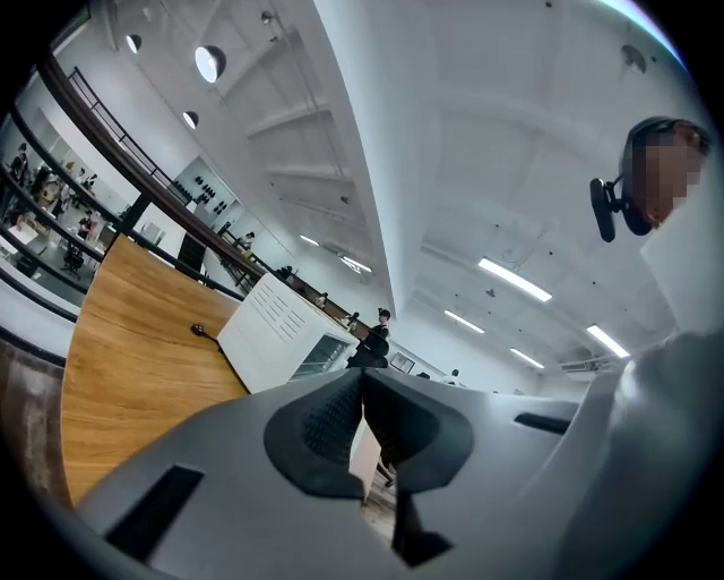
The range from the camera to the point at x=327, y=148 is 279.8 cm.
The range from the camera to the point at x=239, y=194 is 420.1 cm.
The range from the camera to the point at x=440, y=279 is 418.2 cm.
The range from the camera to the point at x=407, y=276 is 384.0 cm.
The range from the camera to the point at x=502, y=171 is 158.5 cm.
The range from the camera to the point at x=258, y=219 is 516.5 cm.
